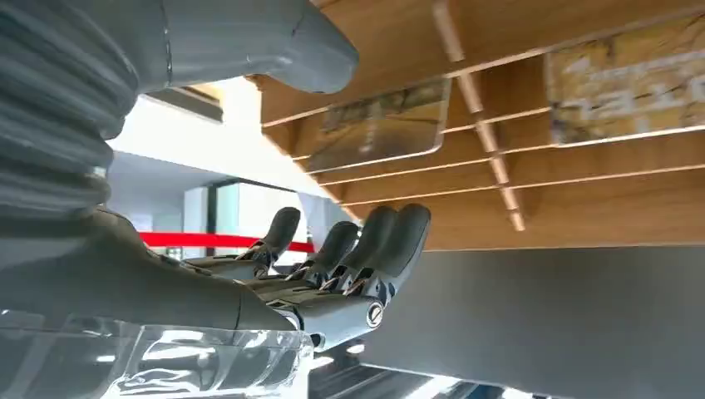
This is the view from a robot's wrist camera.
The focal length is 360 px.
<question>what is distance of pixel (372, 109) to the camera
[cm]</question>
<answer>14.2 cm</answer>
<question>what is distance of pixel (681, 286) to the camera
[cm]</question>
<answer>22.2 cm</answer>
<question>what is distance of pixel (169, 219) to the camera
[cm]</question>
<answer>422.8 cm</answer>
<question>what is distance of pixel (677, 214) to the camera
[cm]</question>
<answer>18.2 cm</answer>
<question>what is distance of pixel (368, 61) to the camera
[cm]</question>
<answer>14.9 cm</answer>
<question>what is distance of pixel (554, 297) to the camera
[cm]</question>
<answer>25.8 cm</answer>
